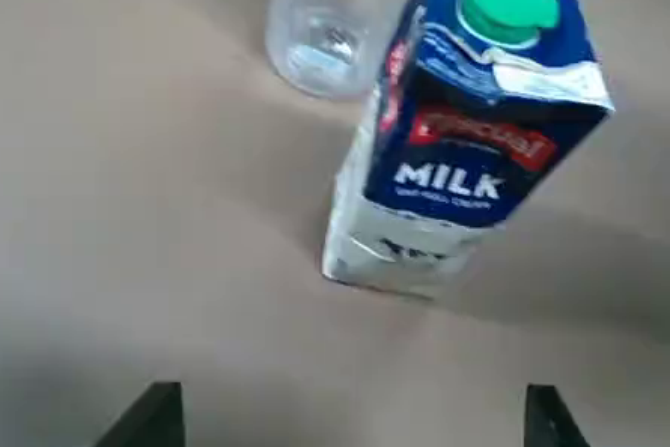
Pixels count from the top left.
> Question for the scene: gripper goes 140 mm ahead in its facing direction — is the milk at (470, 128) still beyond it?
nope
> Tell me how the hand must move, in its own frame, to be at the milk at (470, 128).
Go 3.7 cm right, 7.0 cm up and 6.5 cm forward.
